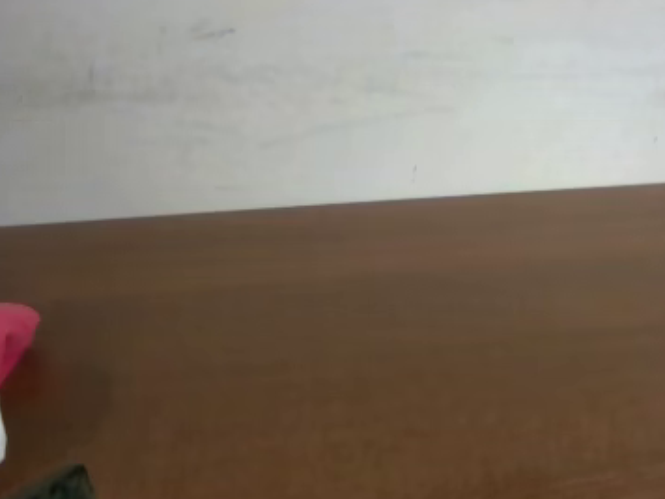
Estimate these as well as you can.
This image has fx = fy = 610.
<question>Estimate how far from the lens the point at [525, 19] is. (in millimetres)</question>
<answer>roughly 575 mm</answer>
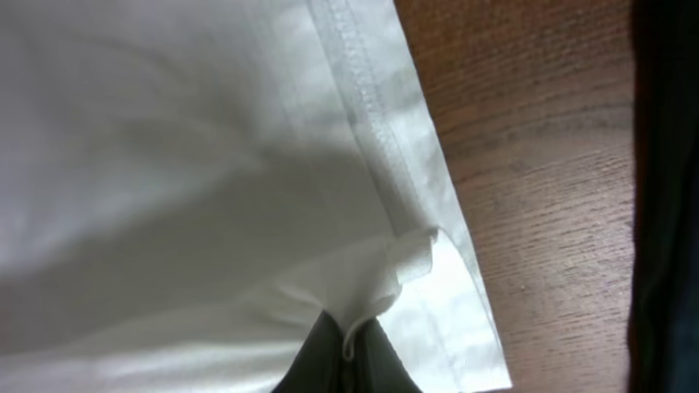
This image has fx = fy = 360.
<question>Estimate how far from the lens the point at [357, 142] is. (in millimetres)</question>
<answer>roughly 132 mm</answer>
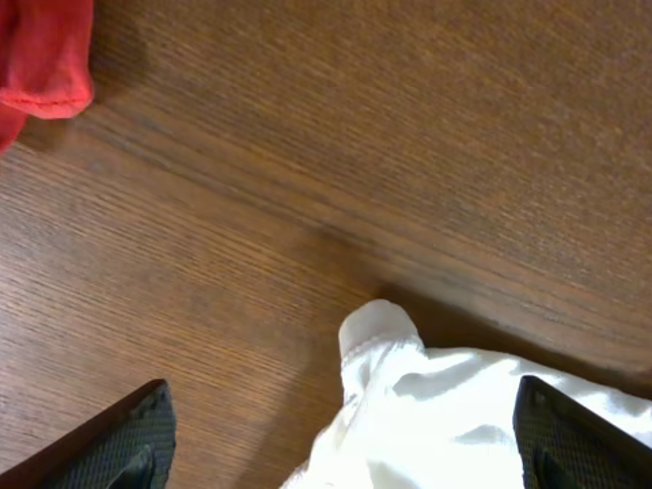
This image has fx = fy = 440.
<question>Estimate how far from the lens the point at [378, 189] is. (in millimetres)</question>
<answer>roughly 177 mm</answer>
